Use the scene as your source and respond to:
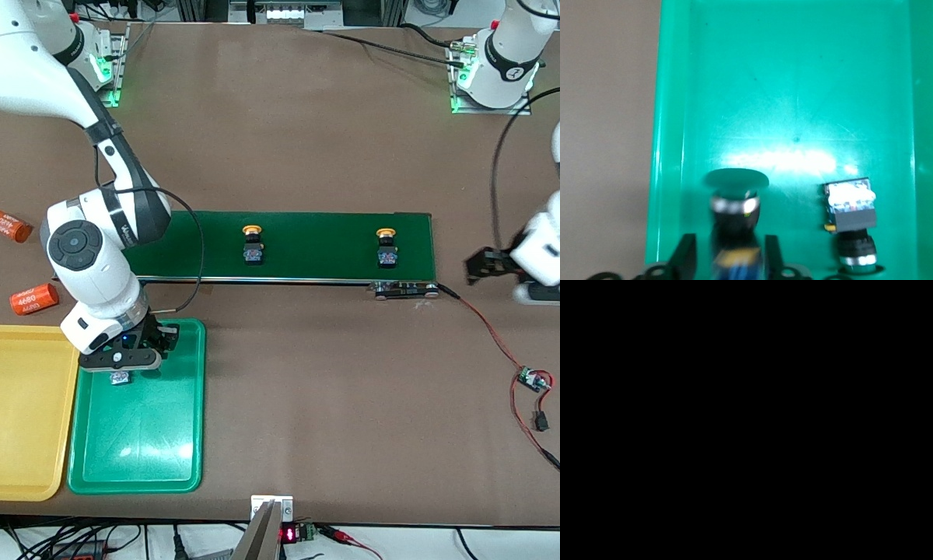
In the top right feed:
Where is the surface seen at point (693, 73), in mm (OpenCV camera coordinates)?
(-51, -64, 273)

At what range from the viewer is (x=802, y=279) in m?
0.114

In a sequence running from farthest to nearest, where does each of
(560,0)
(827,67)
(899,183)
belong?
(560,0) > (827,67) > (899,183)

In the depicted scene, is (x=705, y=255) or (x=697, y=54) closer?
(x=705, y=255)

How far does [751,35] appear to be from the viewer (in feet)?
0.902

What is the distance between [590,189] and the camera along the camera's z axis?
0.264 m

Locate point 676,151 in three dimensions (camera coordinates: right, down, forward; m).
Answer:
(-0.064, 0.011, 0.254)

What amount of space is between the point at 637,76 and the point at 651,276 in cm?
21.3

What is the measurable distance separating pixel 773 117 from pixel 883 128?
10.1cm

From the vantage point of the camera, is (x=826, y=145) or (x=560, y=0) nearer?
(x=826, y=145)

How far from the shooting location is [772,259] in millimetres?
126

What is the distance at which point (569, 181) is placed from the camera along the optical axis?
266mm

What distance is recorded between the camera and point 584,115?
275 mm

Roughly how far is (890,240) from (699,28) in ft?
0.878

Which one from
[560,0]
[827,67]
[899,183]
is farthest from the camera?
[560,0]

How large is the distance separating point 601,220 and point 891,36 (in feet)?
1.064

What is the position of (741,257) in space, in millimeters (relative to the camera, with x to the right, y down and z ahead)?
(-3, 65, 150)

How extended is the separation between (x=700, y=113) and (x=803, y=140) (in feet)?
0.328

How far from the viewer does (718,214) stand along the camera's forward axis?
0.167 m

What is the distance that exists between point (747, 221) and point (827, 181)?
0.111 meters

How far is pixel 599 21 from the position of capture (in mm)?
288

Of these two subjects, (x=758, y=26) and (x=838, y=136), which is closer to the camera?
(x=838, y=136)

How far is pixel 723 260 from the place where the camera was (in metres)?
0.150
